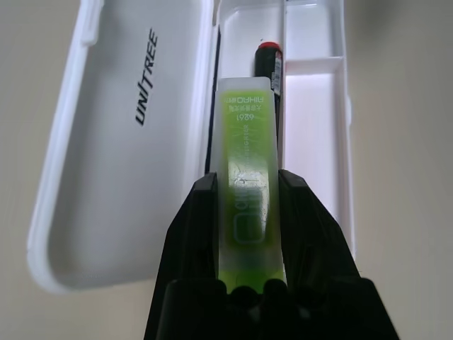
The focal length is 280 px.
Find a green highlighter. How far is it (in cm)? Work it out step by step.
Pixel: (249, 169)
Opposite edges: (218, 186), (277, 183)
Size in the image = √((277 − 218)² + (186 − 183)²) = 59 px
Actual size ≈ 2.2 cm
Distance = focal length × actual size / size in the image = 280 × 2.2 / 59 = 10.4 cm
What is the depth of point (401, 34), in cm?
18.4
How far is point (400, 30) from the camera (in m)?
0.185
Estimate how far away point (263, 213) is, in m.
0.100
